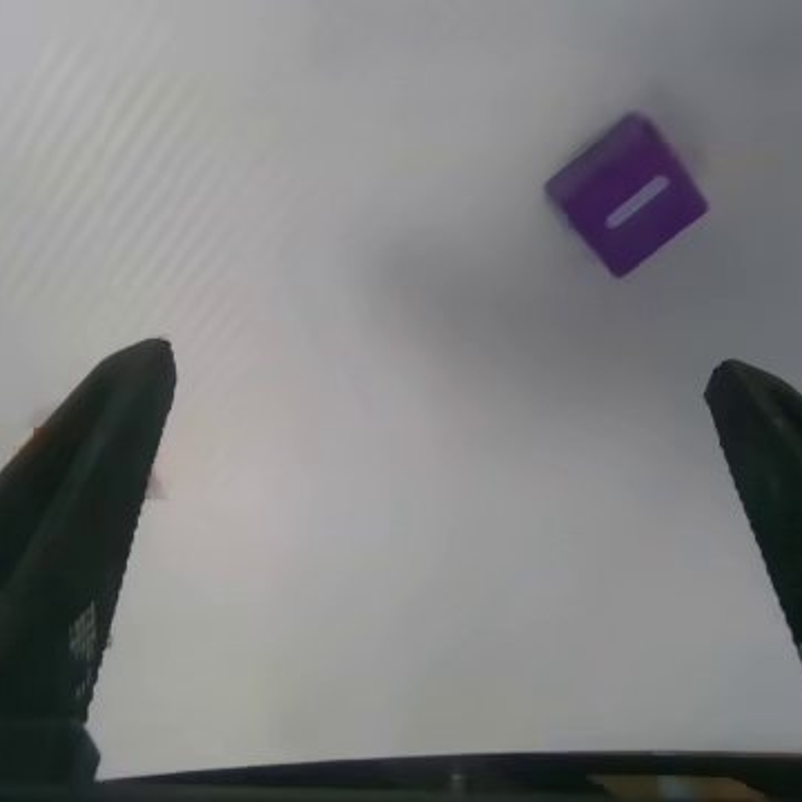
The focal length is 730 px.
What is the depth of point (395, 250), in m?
0.205
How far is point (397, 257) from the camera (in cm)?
20.6
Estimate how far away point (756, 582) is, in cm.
27.5
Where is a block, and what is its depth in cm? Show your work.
Position in the image: (624, 192)
Edge pixels: (588, 145), (665, 243)
Apparent span = sqrt((665 - 588)^2 + (243 - 145)^2) = 125 px
True span ≈ 3.3 cm
Distance from the camera = focal length * true span / apparent span = 730 * 3.3 / 125 = 19.3 cm
